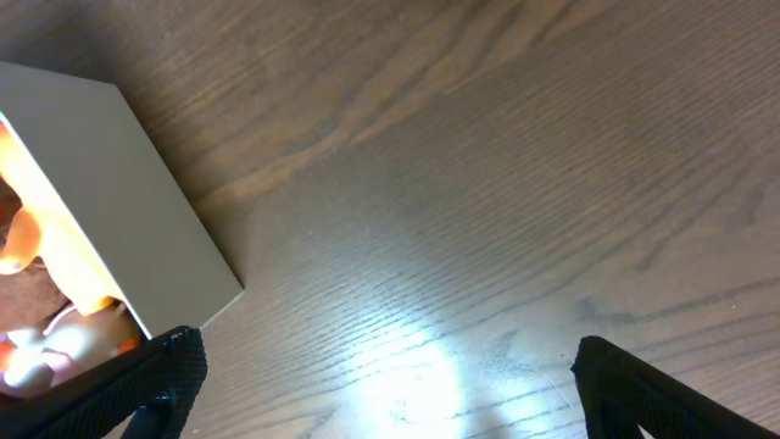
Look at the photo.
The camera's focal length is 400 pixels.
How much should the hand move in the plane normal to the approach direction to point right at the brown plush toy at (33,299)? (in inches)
9.4 in left, 3.5 in down
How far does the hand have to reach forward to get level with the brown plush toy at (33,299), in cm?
14.4 cm
